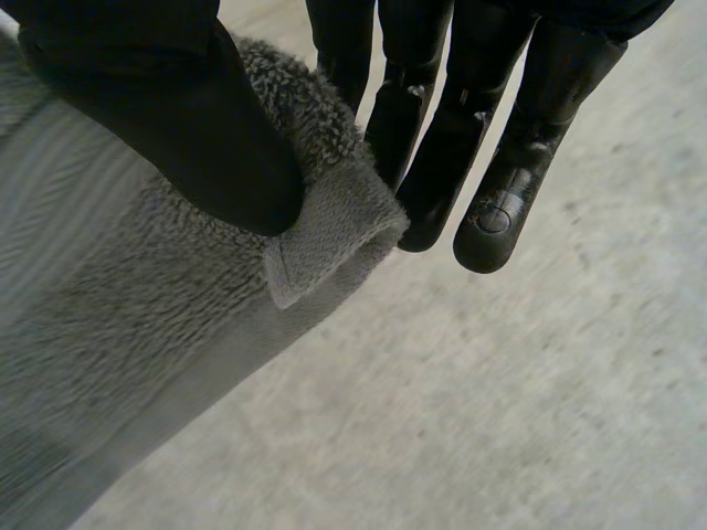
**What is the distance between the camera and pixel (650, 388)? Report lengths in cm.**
About 60.4 centimeters from the camera.

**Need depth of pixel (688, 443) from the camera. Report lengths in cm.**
Estimated at 60.0 centimeters.

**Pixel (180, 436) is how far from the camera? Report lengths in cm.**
Somewhere near 52.2 centimeters.

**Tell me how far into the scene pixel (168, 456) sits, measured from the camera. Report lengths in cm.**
Looks like 51.7 centimeters.

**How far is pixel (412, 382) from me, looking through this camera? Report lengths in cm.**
Depth: 56.8 centimeters.

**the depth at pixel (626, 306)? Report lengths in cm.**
Roughly 61.6 centimeters.

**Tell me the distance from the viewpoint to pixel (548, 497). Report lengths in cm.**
Roughly 57.0 centimeters.

